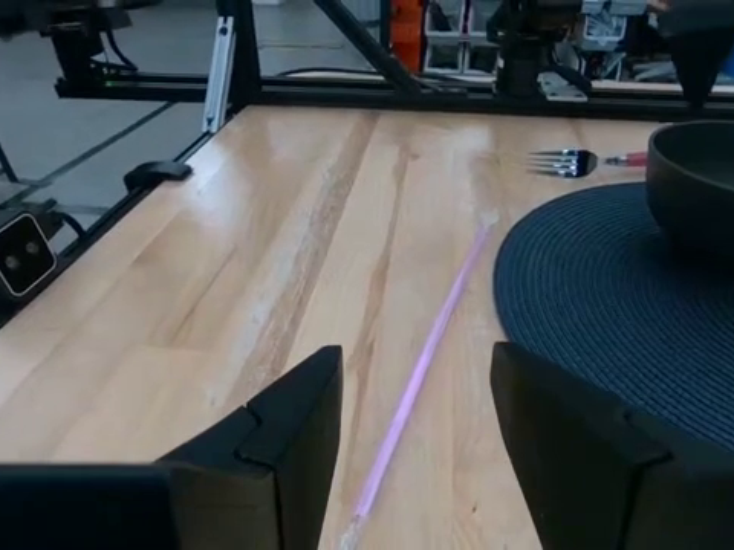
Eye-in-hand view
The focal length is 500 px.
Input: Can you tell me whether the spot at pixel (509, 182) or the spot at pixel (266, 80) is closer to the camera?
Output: The spot at pixel (509, 182), it seems.
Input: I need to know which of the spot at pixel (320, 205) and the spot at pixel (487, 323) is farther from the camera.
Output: The spot at pixel (320, 205) is deeper.
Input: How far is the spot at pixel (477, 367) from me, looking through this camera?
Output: It's roughly 280 mm from the lens.
